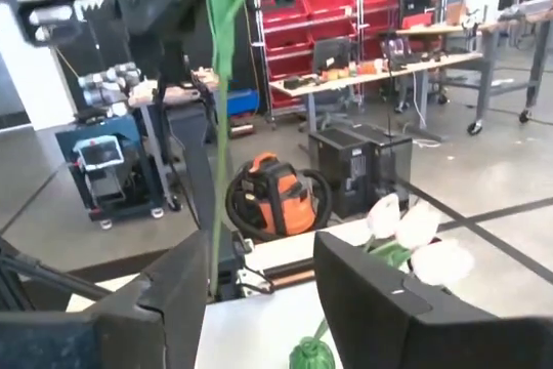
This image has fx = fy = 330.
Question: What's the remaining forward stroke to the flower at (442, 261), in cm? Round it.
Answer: 15 centimeters

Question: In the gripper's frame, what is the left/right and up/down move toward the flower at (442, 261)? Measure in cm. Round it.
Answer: 17 centimeters to the right; 11 centimeters down

